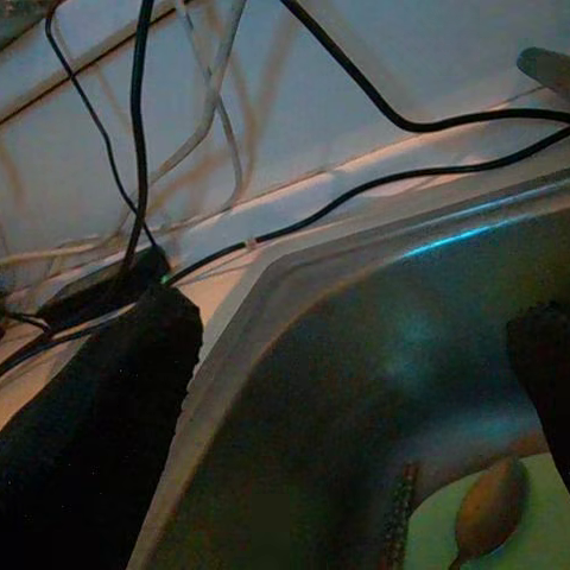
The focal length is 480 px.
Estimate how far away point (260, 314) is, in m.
0.328
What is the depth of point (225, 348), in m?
0.307
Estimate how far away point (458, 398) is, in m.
0.346
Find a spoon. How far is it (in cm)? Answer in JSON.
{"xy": [482, 512], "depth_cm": 29.5}
